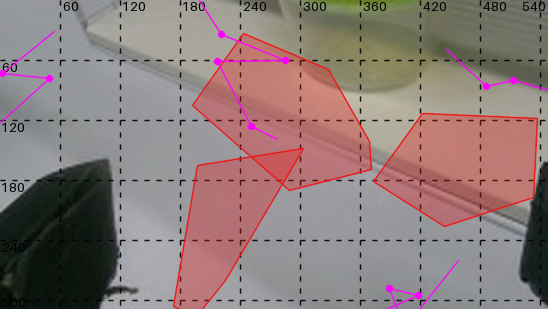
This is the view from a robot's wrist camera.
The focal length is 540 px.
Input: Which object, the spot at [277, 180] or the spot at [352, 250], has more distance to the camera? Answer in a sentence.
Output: Of the spot at [277, 180] and the spot at [352, 250], the one sitting further away is the spot at [277, 180].
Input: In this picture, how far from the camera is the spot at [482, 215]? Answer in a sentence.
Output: The distance from the camera to the spot at [482, 215] comes out to 23.8 cm.
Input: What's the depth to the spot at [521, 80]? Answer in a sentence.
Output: The spot at [521, 80] has a depth from the camera of 27.8 cm.
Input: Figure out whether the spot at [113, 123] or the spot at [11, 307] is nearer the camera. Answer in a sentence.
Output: In the comparison between the spot at [11, 307] and the spot at [113, 123], the closer to the camera is the spot at [11, 307].
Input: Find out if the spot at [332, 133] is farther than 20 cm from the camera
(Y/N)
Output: Y
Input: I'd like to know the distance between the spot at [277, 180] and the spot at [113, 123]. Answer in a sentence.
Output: The spot at [113, 123] lies at a distance from the spot at [277, 180] of about 11.6 cm.
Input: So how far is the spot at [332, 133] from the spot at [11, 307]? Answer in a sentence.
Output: The segment joining the spot at [332, 133] and the spot at [11, 307] has a length of 22.2 cm.
